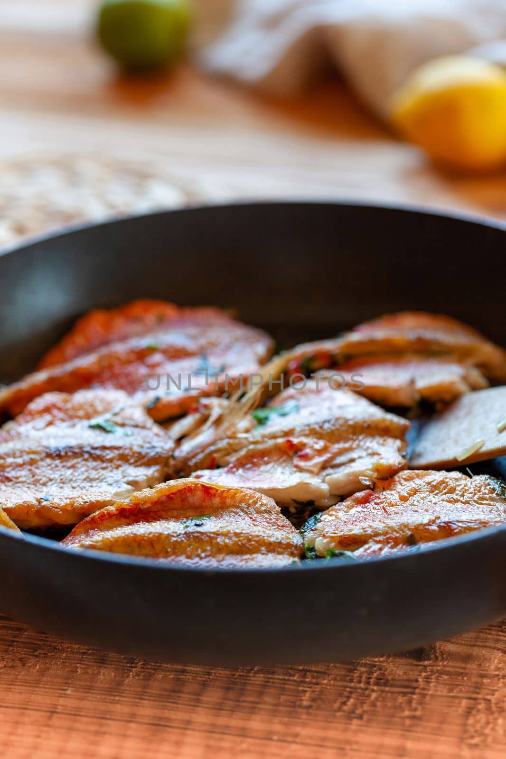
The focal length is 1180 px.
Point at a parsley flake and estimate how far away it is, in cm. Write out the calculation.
Position in the image: (275, 411)
Endpoints: (253, 417), (298, 405)
Span in pixels = sqrt((298 - 253)**2 + (417 - 405)**2) = 47 px
Actual span ~ 2.2 cm
Depth = focal length * actual span / span in pixels = 1180 * 2.2 / 47 = 55.2 cm
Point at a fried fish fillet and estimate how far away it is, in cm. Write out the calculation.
Position in the image: (193, 527)
Endpoints: (78, 524), (296, 531)
Span in pixels = sqrt((296 - 78)**2 + (531 - 524)**2) = 218 px
Actual span ~ 8.9 cm
Depth = focal length * actual span / span in pixels = 1180 * 8.9 / 218 = 48.2 cm
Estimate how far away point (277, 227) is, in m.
0.682
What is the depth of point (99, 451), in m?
0.537
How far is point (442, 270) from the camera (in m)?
0.665
